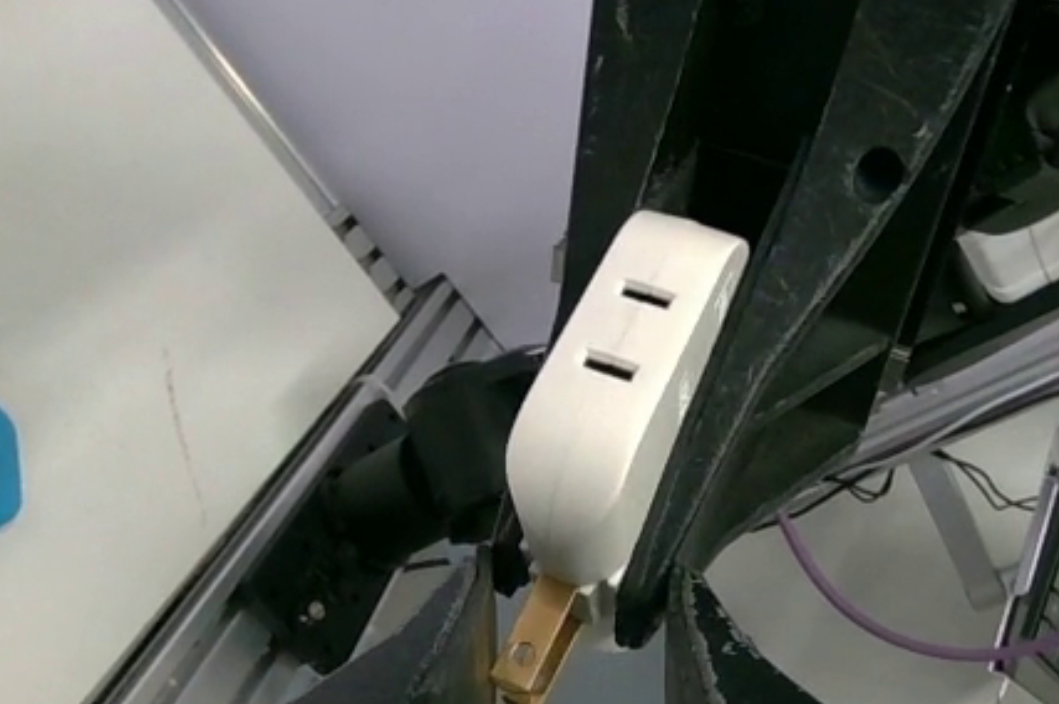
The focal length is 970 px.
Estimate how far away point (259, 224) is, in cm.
61.4
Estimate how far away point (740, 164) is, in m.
0.157
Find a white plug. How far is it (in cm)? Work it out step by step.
Position in the image: (608, 402)
Edge pixels: (515, 429), (656, 483)
Span in pixels = sqrt((656 - 515)^2 + (483 - 429)^2) = 151 px
True span ≈ 2.3 cm
Distance from the camera = focal length * true span / span in pixels = 970 * 2.3 / 151 = 14.8 cm
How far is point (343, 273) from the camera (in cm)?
67.4
